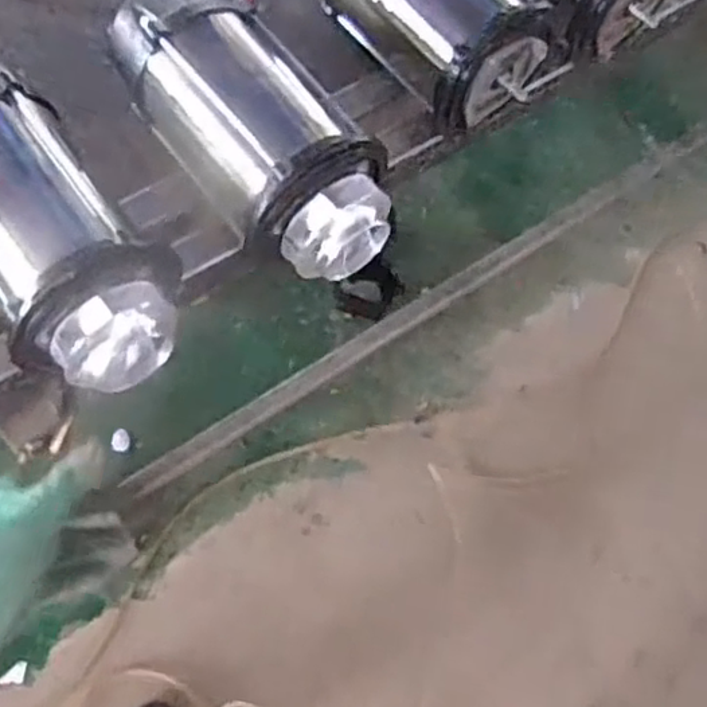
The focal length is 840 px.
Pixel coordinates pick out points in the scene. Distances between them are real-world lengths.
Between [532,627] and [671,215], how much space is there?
94.8cm

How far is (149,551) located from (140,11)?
3.244ft

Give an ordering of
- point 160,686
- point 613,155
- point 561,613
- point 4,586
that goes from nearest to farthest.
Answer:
1. point 4,586
2. point 160,686
3. point 561,613
4. point 613,155

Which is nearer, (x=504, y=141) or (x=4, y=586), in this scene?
(x=4, y=586)

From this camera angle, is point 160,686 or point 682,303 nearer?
point 160,686

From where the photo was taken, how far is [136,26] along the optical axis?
697 mm

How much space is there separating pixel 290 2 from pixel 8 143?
37.2 cm

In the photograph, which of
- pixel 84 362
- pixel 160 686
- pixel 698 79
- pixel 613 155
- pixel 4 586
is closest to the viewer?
pixel 4 586

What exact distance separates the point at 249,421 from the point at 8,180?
2.565 ft

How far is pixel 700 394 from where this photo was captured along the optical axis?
76.96 inches

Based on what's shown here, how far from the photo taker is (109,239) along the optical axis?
0.600 metres

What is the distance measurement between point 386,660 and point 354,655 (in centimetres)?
5.4

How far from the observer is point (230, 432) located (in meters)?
1.348

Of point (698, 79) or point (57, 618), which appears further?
point (698, 79)

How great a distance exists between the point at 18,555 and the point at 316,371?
3.035ft

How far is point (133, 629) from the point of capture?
1.407 metres

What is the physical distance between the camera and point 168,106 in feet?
2.320

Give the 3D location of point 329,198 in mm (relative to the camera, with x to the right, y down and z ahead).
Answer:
(-19, -121, 652)

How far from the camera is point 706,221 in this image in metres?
1.920

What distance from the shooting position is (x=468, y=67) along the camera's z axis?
740mm

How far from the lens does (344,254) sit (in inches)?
28.47

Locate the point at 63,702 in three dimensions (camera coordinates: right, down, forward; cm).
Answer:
(-46.0, 55.0, 134.0)

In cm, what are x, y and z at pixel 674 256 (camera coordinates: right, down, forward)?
(68.3, -21.1, 184.4)
